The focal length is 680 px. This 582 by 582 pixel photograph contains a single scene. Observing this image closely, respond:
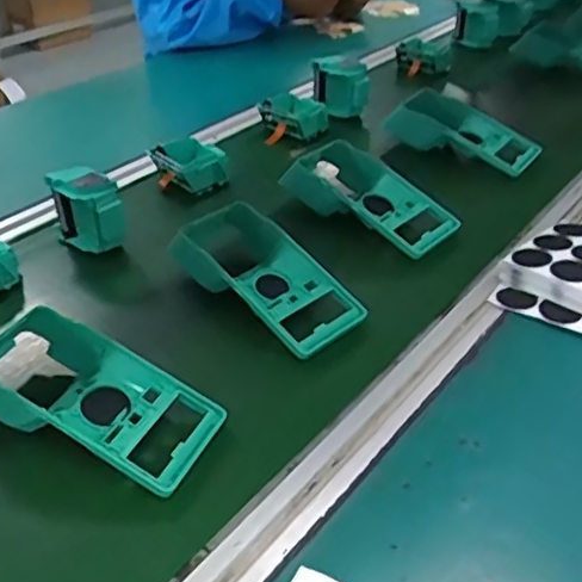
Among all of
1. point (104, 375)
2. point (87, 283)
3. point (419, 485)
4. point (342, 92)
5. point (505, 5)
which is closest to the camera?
point (419, 485)

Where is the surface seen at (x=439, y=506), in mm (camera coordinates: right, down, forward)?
(94, 137, 440)

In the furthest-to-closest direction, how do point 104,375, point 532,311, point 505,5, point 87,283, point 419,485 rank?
point 505,5, point 87,283, point 532,311, point 104,375, point 419,485

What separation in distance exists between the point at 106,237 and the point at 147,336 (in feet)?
0.360

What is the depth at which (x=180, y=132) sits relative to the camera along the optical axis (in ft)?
4.320

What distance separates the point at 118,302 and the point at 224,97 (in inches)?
24.48

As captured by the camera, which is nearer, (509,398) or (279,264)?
(509,398)

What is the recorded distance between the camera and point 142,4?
1.206m

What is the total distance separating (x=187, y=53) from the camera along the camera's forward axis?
120.9 centimetres

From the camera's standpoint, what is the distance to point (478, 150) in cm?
83.4

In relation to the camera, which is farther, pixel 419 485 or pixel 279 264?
pixel 279 264

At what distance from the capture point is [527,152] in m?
0.826

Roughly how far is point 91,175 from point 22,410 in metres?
0.281

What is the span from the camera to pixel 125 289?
67.4 centimetres

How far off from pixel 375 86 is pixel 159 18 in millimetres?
410

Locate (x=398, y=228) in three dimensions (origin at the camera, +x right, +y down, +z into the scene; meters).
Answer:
(0.107, -0.063, 0.684)

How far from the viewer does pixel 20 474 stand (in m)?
0.454

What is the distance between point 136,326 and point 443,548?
0.389m

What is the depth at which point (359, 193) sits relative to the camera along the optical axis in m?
0.763

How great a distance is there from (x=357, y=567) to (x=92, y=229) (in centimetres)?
41.0

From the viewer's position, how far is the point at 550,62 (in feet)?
3.757

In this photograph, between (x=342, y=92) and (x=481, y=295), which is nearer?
(x=481, y=295)

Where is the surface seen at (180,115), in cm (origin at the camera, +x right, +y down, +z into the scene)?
(-20.9, -33.4, 128.5)
